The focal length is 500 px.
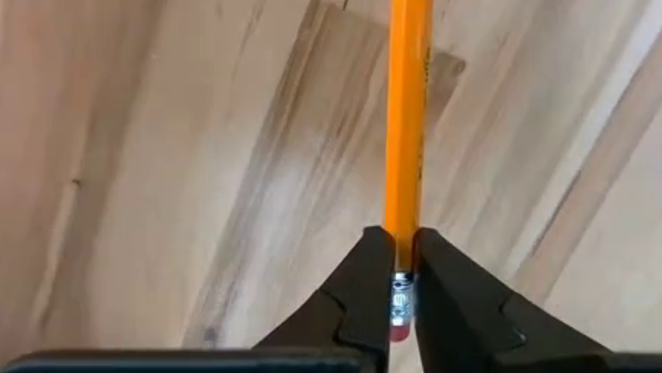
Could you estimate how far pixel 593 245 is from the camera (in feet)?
0.493

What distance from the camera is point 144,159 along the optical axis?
0.459ft

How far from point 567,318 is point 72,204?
0.158 meters

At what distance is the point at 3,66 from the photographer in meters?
0.130

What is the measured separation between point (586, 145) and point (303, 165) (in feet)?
0.267

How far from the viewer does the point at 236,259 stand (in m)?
0.153

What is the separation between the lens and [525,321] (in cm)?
6.4

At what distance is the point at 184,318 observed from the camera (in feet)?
0.528

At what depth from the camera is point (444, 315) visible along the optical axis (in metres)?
0.075

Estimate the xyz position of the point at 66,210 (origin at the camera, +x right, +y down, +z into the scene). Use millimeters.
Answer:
(-75, 7, 146)

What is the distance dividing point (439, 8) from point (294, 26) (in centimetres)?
3.7

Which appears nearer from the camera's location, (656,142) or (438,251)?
(438,251)

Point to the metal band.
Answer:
(401, 300)

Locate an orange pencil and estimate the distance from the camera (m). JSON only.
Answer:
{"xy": [410, 57], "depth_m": 0.087}

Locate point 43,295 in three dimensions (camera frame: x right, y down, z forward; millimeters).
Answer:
(-87, 33, 157)

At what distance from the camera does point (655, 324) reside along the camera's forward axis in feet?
0.534

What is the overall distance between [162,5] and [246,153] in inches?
1.70

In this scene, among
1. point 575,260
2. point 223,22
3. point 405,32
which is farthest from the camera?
point 575,260

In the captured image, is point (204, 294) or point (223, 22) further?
point (204, 294)
